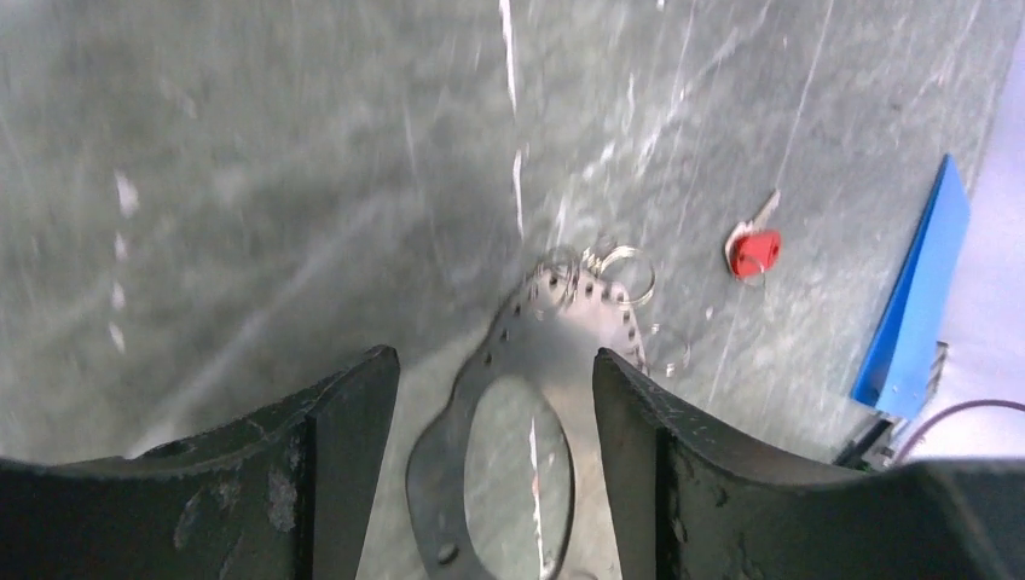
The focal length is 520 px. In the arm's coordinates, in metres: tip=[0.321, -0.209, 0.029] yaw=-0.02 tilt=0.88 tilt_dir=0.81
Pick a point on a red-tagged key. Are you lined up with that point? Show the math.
Red-tagged key: pixel (756, 247)
Where the gripper would land if lowered vertically: (450, 334)
Gap right in the image ≈ 0.179 m
Gap up in the image ≈ 0.008 m
Image right, in the arm's axes = (cos(yaw), sin(yaw)) = (cos(-0.02), sin(-0.02)) = (1.000, -0.020)
Image up, in the arm's axes = (-sin(yaw), cos(yaw)) = (0.020, 1.000)
Move = gap right × image right + gap up × image up = 0.179 × (1.000, -0.020) + 0.008 × (0.020, 1.000) = (0.179, 0.004) m
Target = tip + move = (0.321, -0.209) + (0.179, 0.004) = (0.500, -0.205) m
Length of the move = √(0.179² + 0.004²) = 0.179 m
Lined up (within 0.02 m)? 0.179 ≥ 0.02, so no
